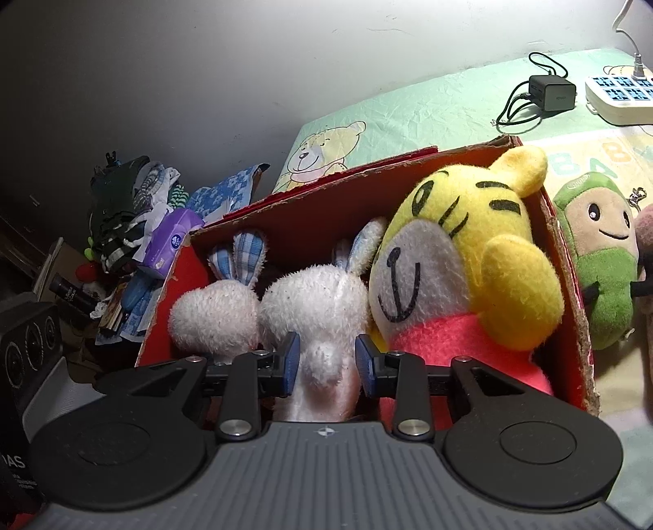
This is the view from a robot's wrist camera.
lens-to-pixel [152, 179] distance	636 millimeters
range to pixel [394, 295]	143 millimeters
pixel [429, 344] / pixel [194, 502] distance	107 millimeters
